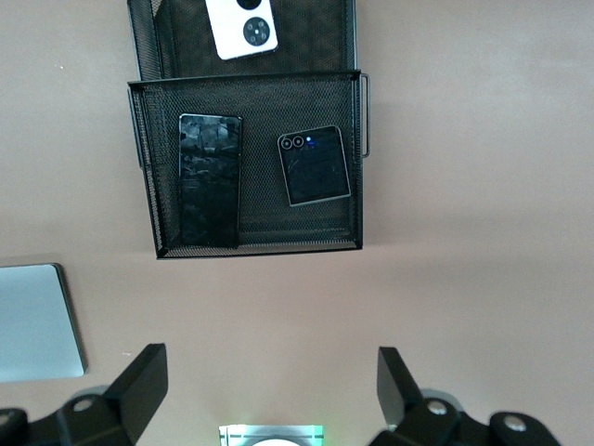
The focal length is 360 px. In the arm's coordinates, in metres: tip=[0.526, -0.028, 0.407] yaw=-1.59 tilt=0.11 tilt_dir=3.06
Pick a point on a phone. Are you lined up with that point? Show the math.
Phone: pixel (209, 138)
Spot straight below the gripper: (291, 205)
Offset right in the image ≈ -0.089 m
Offset up in the image ≈ 0.099 m
Image right, in the arm's axes = (cos(yaw), sin(yaw)) = (cos(-1.59), sin(-1.59)) = (-0.019, -1.000)
Image up, in the arm's axes = (-sin(yaw), cos(yaw)) = (1.000, -0.019)
Move = offset right * image right + offset up * image up = -0.089 * (-0.019, -1.000) + 0.099 * (1.000, -0.019) = (0.101, 0.087) m
Goal = tip + move = (0.526, -0.028) + (0.101, 0.087) = (0.627, 0.059) m
Distance to move = sqrt(0.101^2 + 0.087^2) = 0.133 m
Lined up (within 0.02 m)? 0.133 >= 0.02, so no
